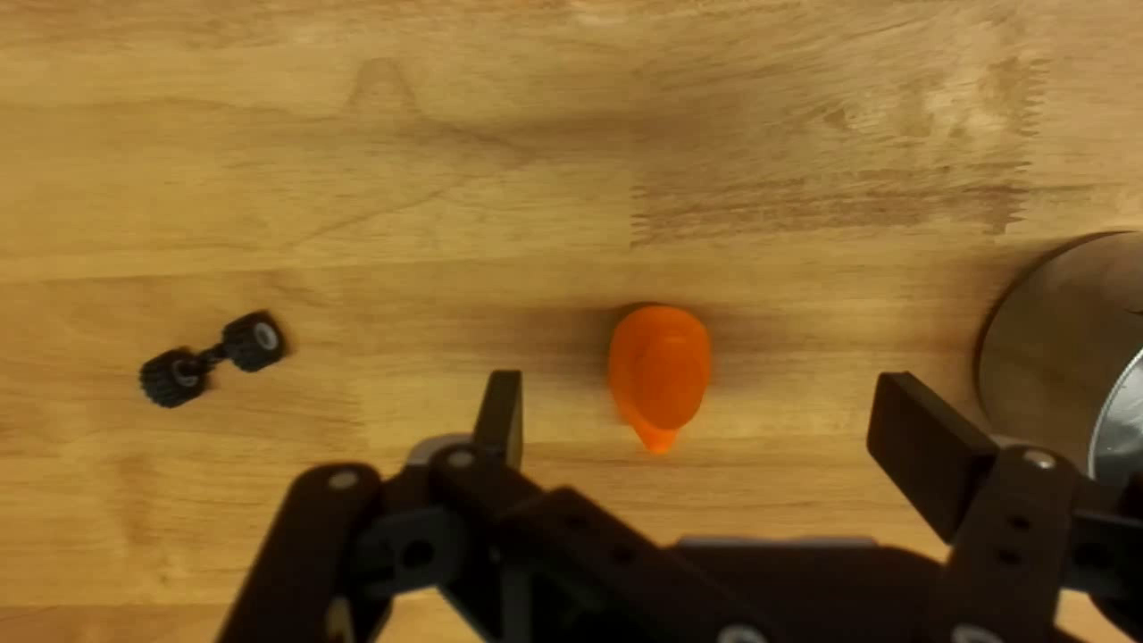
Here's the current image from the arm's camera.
how wide the duck seen at (660, 366) is? I need it in cm. Reply in plain English.
Answer:
The duck seen at (660, 366) is roughly 3.7 centimeters across.
How far does the duck seen at (660, 366) extend at its longest? I need it in cm. Reply in plain English.
Answer:
Judging from the image, the duck seen at (660, 366) is about 5.4 centimeters long.
Find which of the wheels seen at (212, 357) and the pot seen at (1039, 349) lies farther from the camera. Reply in plain English.
Answer:
In terms of distance to the camera, between the wheels seen at (212, 357) and the pot seen at (1039, 349) the larger belongs to the wheels.
what is distance between the table seen at (536, 214) and the duck seen at (660, 366)
I need it in cm. Reply in plain English.
Answer:
Going straight from the table seen at (536, 214) to the duck seen at (660, 366) covers 7.0 centimeters.
